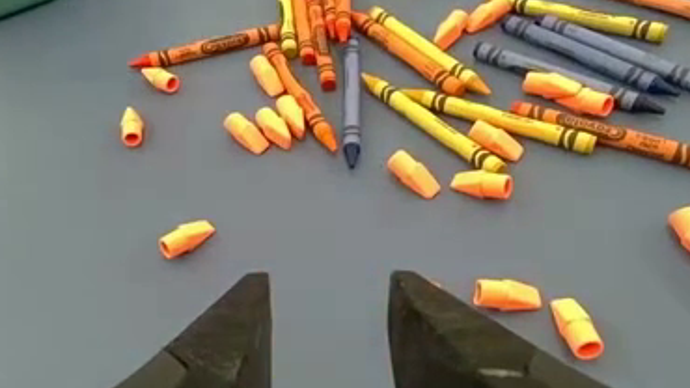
> Gripper's leading side when heading for the blue crayon seen at (523, 28), camera view: left or right?
Right
> If a vertical line swept across the image from left to right, which would it hit last: the blue crayon seen at (523, 28) or the orange-red crayon seen at (248, 38)?
The blue crayon
